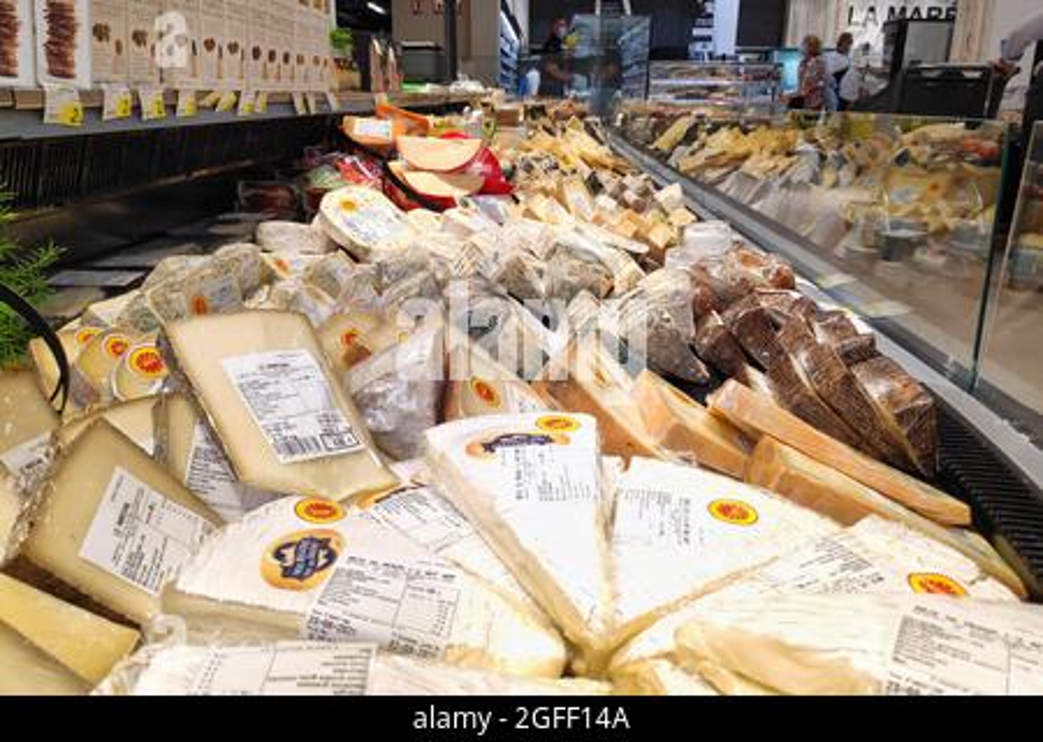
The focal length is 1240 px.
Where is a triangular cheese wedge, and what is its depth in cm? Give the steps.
Location: (353, 592)
Edges: (191, 559), (562, 643)
Span in pixels = √((562 − 191)² + (643 − 559)²) = 380 px
True span ≈ 15.3 cm
Distance from the camera = focal length × true span ÷ span in pixels = 1240 × 15.3 ÷ 380 = 49.9 cm
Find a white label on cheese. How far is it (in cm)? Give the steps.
Location: (286, 671)
Edges: (193, 678), (372, 666)
Span in pixels = √((372 − 193)² + (678 − 666)²) = 179 px
True span ≈ 6.4 cm
Distance from the camera = focal length × true span ÷ span in pixels = 1240 × 6.4 ÷ 179 = 44.3 cm
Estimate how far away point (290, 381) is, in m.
0.636
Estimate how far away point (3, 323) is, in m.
0.713
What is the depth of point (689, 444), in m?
0.685
